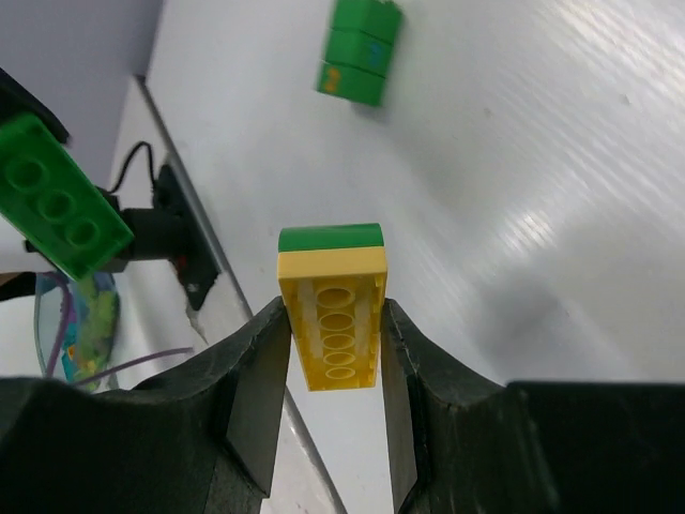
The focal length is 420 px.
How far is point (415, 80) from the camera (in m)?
0.253
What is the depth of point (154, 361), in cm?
64.6
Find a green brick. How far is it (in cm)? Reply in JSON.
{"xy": [50, 202], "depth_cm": 16.2}
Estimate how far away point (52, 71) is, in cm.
58.5
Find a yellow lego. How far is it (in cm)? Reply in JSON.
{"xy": [332, 267], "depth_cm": 12.5}
